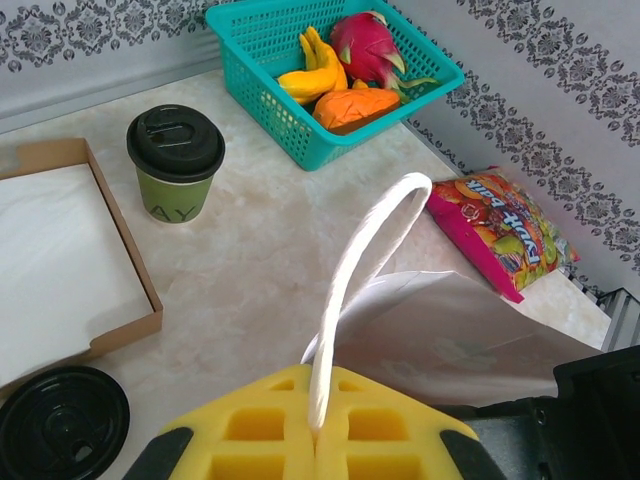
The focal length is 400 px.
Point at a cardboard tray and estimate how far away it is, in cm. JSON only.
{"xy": [138, 262], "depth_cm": 37.2}
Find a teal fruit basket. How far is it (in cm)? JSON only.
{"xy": [284, 115], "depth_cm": 50.4}
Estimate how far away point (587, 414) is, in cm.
15.6
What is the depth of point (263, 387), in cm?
7.9
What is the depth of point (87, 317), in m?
0.350
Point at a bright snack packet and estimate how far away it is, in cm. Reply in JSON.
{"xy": [500, 230], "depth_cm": 55.0}
